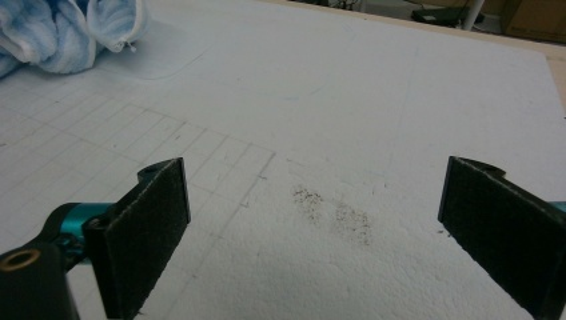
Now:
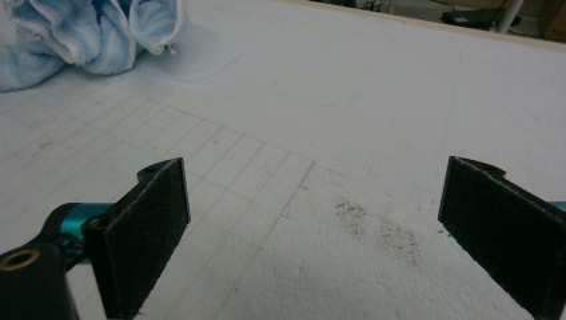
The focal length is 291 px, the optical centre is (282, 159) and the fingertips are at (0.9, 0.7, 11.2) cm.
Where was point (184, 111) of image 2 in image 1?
[146, 108]
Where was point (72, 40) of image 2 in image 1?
[25, 38]
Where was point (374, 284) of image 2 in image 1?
[328, 264]
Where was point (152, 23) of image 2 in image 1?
[112, 20]
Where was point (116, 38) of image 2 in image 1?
[74, 35]
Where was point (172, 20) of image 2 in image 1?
[132, 17]
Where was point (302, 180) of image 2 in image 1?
[262, 171]
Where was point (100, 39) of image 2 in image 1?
[56, 37]
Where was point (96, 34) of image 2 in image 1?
[51, 31]
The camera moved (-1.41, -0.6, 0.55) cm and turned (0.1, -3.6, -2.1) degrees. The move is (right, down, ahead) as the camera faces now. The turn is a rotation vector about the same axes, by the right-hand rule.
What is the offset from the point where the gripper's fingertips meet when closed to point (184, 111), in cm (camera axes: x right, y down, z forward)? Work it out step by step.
Same point in image 1: (146, 108)
Lens distortion: small
Without the rotation = (146, 108) rotated by (-0.1, 3.6, 2.1) degrees = (170, 105)
Parallax in x = 170 - 184 = -14 px
Pixels from centre = 170 - 282 = -112 px
Depth = (focal length × move right - pixels from centre × move ahead) / parallax = (291 × (-1.41) - (-112) × 0.55) / (-14) = (-410.31 - (-61.6)) / (-14) = -348.71 / (-14) = 24.9 cm
Right of the camera = (x - centre x) × depth / focal length = (184 - 282) × 24.9 / 291 = -8.4 cm
Down from the camera = (y - centre y) × depth / focal length = (111 - 159) × 24.9 / 291 = -4.1 cm
Offset = (right, down, depth) - fingertips = (-8.4, -4.1, 24.9) - (0.9, 0.7, 11.2) = (-9.3, -4.8, 13.7) cm
Between the fingers? no
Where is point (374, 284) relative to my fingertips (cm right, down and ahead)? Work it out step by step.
Same point in image 1: (328, 264)
Lens distortion: small
Without the rotation = (328, 264) rotated by (-0.1, 3.6, 2.1) degrees = (343, 268)
Parallax in x = 343 - 374 = -31 px
Pixels from centre = 343 - 282 = 61 px
Depth = (focal length × move right - pixels from centre × move ahead) / parallax = (291 × (-1.41) - 61 × 0.55) / (-31) = (-410.31 - 33.55) / (-31) = -443.86 / (-31) = 14.3 cm
Right of the camera = (x - centre x) × depth / focal length = (374 - 282) × 14.3 / 291 = 4.5 cm
Down from the camera = (y - centre y) × depth / focal length = (284 - 159) × 14.3 / 291 = 6.1 cm
Offset = (right, down, depth) - fingertips = (4.5, 6.1, 14.3) - (0.9, 0.7, 11.2) = (3.6, 5.4, 3.1) cm
Between the fingers? no
